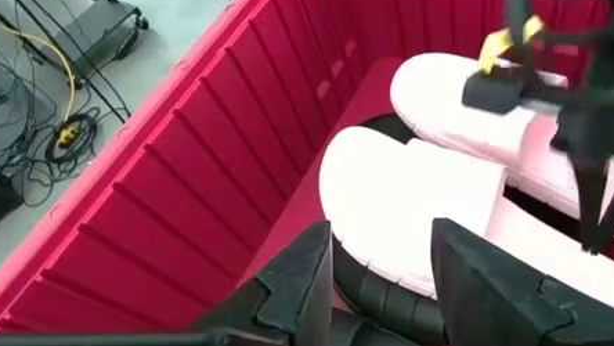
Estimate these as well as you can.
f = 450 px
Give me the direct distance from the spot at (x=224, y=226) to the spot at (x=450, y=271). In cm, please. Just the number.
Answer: 32.9
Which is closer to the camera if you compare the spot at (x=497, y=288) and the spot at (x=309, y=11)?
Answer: spot at (x=497, y=288)
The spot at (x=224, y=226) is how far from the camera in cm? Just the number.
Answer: 40.2
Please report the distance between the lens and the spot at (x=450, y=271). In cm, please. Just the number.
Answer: 9.0
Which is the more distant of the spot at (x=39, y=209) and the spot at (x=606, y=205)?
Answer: spot at (x=39, y=209)
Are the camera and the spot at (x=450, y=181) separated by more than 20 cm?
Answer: Yes
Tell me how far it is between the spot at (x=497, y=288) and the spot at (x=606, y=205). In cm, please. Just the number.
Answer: 25.5
